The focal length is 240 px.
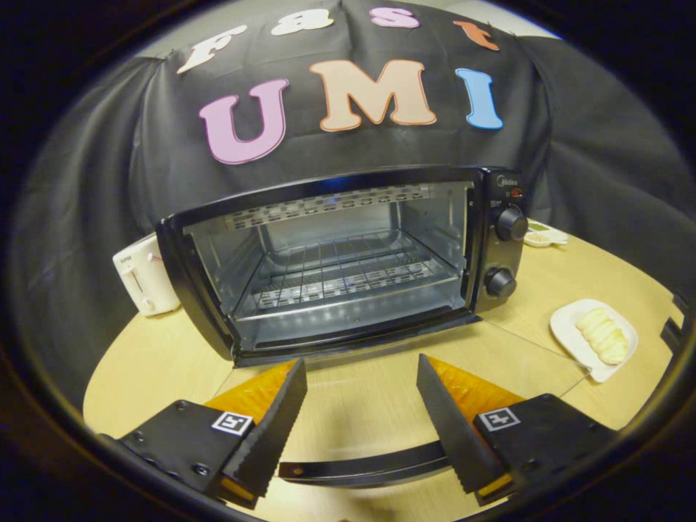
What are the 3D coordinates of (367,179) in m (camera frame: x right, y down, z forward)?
(0.013, -0.067, 0.161)

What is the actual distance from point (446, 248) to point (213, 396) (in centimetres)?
33.4

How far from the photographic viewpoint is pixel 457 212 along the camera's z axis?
21.1 centimetres

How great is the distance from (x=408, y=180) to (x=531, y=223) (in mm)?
614

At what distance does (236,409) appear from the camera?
0.08m

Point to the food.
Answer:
(601, 336)

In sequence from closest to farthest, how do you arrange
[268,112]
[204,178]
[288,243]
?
[288,243]
[268,112]
[204,178]

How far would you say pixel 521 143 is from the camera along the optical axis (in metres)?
0.59

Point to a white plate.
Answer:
[567, 338]

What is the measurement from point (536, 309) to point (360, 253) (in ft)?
0.97

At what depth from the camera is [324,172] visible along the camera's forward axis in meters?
0.63

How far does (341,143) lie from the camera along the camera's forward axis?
1.946 feet

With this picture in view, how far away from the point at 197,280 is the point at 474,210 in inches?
9.95

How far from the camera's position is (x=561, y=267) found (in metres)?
0.33

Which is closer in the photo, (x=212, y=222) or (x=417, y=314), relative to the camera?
(x=212, y=222)

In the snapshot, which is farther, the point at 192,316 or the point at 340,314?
the point at 340,314

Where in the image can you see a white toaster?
[143, 280]

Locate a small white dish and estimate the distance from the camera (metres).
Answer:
(545, 235), 0.449 metres

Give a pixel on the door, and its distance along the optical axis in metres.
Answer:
(362, 396), 0.188 metres

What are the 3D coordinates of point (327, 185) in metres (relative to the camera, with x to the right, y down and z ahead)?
(-0.015, -0.061, 0.159)

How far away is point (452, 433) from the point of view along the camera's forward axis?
2.52 inches

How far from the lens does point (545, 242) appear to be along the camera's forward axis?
41.4cm

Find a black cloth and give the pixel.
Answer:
(93, 204)
